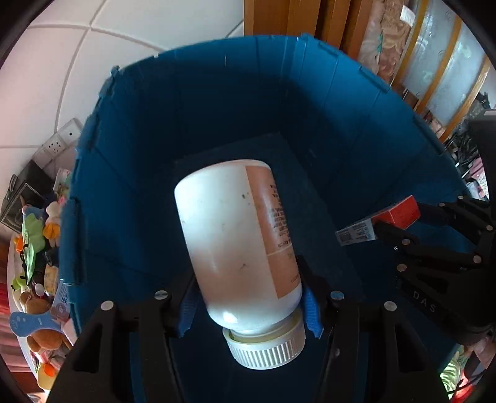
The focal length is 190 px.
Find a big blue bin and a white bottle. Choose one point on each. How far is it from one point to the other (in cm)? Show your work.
Big blue bin: pixel (217, 102), depth ≈ 37.2 cm
White bottle: pixel (239, 239), depth ≈ 8.0 cm
Difference across the image ≈ 25.6 cm
Depth difference = 37.2 − 8.0 = 29.2 cm
Straight-line distance = √(difference across the image² + depth difference²) = √(25.6² + 29.2²) = 38.8 cm
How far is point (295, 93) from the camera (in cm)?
37.1
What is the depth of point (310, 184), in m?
0.444
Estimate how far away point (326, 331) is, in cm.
6.1
